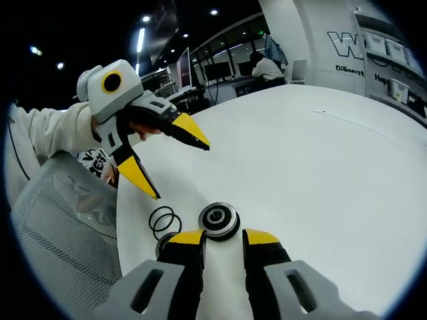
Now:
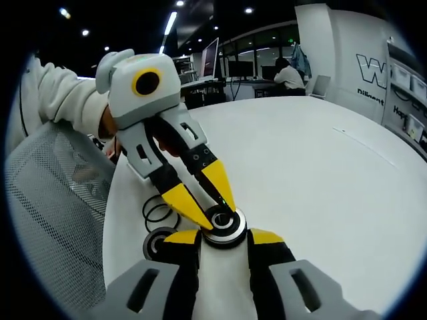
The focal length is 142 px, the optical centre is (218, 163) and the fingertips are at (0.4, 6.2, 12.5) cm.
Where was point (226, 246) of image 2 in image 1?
[222, 238]
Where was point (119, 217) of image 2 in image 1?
[128, 233]
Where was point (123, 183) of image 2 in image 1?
[128, 202]
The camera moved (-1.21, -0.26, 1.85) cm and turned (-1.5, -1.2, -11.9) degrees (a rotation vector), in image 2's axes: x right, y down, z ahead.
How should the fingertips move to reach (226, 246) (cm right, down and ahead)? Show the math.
In image 1: (222, 238)
Lens distortion: too large to triangulate
Depth ≈ 11.2 cm
Right of the camera ≈ 0.7 cm
Down from the camera ≈ 7.5 cm
From the fingertips = (right, down, depth) - fingertips = (0.7, 7.5, 11.2) - (0.4, 6.2, 12.5) = (0.3, 1.3, -1.3) cm
Between the fingers? maybe
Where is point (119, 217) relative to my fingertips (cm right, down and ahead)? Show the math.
In image 1: (128, 233)
Lens distortion: too large to triangulate
Depth ≈ 14.8 cm
Right of the camera ≈ -13.6 cm
Down from the camera ≈ 7.3 cm
From the fingertips = (right, down, depth) - fingertips = (-13.6, 7.3, 14.8) - (0.4, 6.2, 12.5) = (-14.0, 1.1, 2.3) cm
Between the fingers? no
